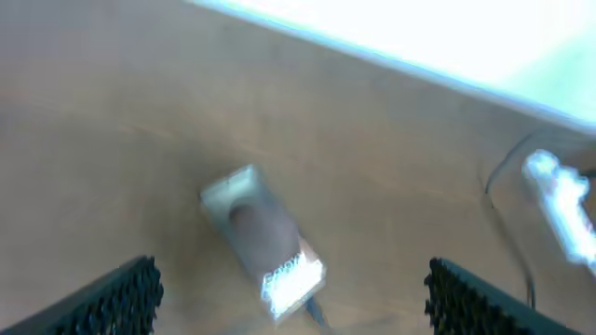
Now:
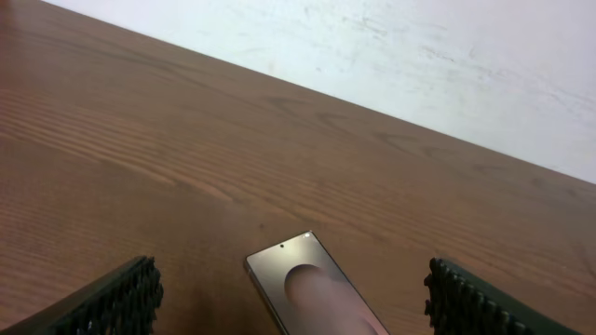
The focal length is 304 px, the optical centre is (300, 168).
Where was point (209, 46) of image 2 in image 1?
out of view
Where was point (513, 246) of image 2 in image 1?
[423, 165]
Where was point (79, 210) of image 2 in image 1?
[56, 164]
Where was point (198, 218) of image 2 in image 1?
[157, 162]
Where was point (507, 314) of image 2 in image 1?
on the gripper
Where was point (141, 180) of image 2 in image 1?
[102, 131]
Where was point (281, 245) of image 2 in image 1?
[227, 182]
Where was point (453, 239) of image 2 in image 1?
[374, 163]
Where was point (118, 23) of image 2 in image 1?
out of view
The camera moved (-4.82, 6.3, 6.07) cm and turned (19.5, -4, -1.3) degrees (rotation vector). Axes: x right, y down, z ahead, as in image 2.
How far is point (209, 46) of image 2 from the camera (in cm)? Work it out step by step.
Match in image 1: out of view, so can't triangulate
Depth ≈ 55.4 cm
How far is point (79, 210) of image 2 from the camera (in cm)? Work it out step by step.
Match in image 1: (56, 164)
Lens distortion: small
Without the rotation = (56, 164) rotated by (-19.5, 4, 1.3) degrees = (77, 263)
Disparity in y = 263 − 210 = 53 px
Pixels from centre = 263 − 168 = 95 px
Depth = (focal length × move down − pixels from centre × move ahead) ÷ disparity = (304 × 6.3 − 95 × 6.07) ÷ 53 = (1915.2 − 576.65) ÷ 53 = 1338.55 ÷ 53 = 25.3 cm
